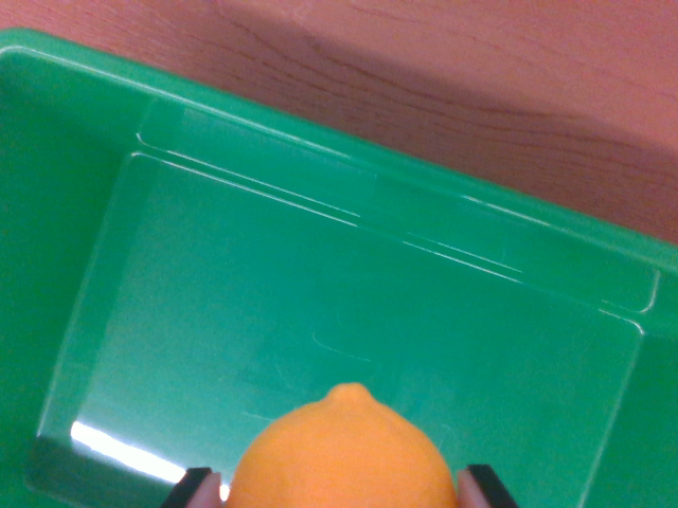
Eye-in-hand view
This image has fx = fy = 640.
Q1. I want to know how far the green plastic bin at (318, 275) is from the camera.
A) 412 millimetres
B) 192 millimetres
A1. A)

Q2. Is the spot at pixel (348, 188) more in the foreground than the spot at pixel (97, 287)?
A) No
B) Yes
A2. B)

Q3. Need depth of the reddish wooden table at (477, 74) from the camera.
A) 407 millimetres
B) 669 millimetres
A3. A)

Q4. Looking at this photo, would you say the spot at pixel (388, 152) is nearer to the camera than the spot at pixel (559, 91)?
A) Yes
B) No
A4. A)

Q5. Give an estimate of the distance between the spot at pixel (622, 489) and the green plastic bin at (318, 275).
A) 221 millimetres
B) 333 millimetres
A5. A)

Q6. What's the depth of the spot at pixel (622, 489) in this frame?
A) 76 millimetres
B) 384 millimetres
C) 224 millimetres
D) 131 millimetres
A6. B)

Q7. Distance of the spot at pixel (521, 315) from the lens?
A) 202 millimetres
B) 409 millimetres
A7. B)

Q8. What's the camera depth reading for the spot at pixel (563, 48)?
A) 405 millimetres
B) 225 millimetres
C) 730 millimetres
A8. A)

